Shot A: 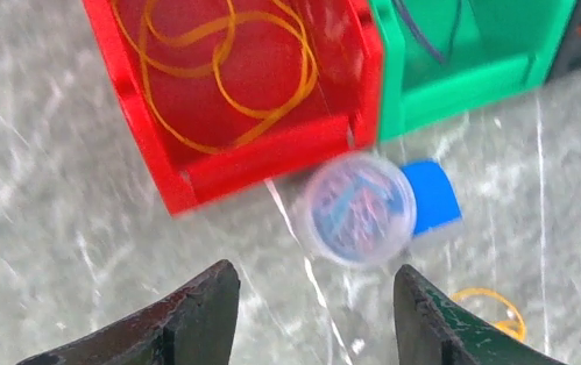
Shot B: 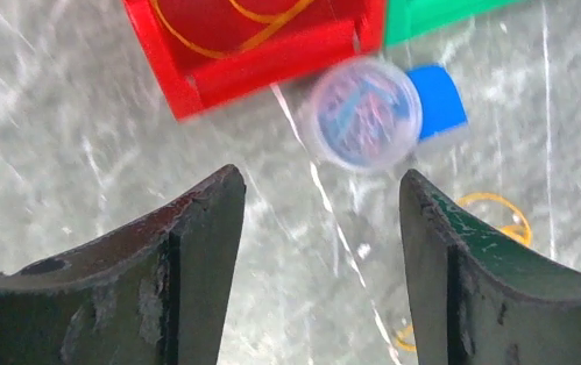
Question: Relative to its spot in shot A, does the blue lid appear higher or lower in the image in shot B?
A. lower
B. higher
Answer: B

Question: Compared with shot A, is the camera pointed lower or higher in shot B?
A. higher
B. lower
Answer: B

